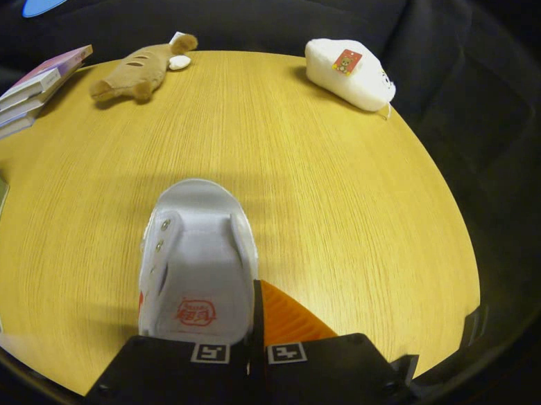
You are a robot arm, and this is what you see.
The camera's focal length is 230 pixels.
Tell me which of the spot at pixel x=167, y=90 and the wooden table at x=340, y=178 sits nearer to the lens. wooden table at x=340, y=178
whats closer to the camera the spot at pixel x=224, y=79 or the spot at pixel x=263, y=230 spot at pixel x=263, y=230
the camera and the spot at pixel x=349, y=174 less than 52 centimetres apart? Yes
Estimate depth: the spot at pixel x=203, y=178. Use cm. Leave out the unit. 23.1
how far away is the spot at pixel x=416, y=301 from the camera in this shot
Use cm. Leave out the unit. 19.3
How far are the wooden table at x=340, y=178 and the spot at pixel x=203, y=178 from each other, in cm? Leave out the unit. 15.8
